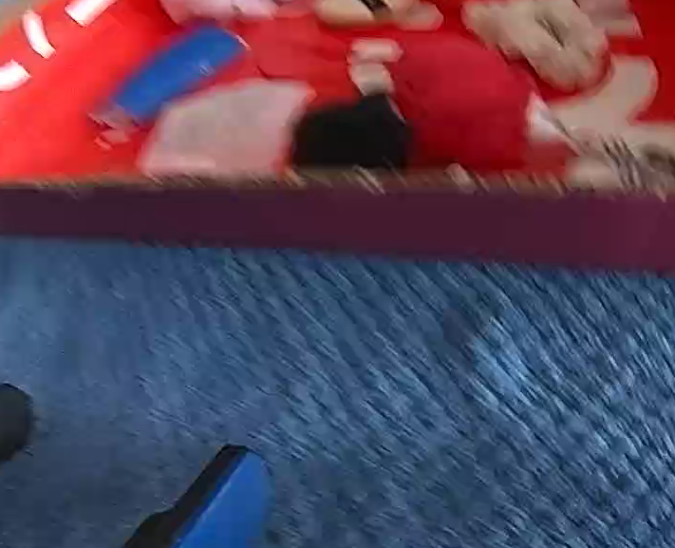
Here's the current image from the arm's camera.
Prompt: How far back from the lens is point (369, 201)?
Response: Looking through the camera, point (369, 201) is about 5.6 in away.

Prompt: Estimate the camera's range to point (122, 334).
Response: The distance between the lens and point (122, 334) is 7.0 in.

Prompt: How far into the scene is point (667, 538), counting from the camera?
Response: From the viewpoint of this photo, point (667, 538) is 4.0 in away.

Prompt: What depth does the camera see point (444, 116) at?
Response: By my estimate, point (444, 116) is 6.9 in from the camera.

